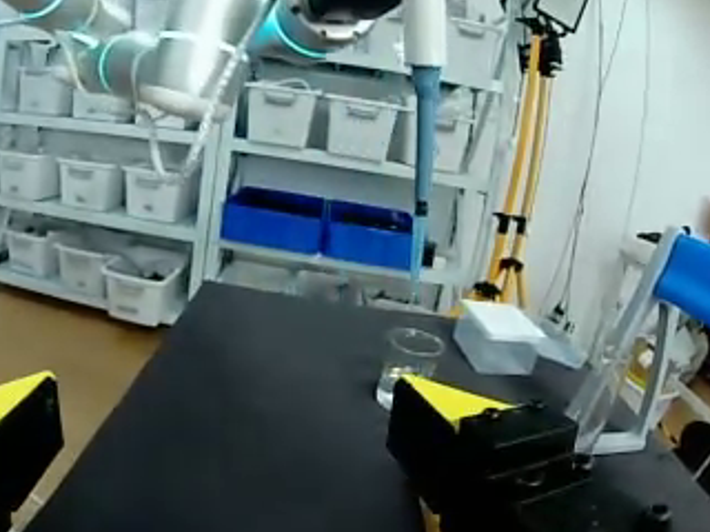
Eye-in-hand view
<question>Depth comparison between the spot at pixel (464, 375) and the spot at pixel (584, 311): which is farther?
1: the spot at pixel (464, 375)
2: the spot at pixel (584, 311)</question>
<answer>2</answer>
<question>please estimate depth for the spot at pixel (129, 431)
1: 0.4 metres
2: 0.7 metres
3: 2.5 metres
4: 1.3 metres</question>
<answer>1</answer>
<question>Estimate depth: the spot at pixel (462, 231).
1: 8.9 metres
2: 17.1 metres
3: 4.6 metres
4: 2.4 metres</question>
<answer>4</answer>
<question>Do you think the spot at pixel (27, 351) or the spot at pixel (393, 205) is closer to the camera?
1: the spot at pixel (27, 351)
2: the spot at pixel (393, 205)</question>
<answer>1</answer>
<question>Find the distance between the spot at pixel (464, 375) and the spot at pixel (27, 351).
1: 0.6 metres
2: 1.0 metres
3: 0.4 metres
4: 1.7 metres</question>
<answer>4</answer>
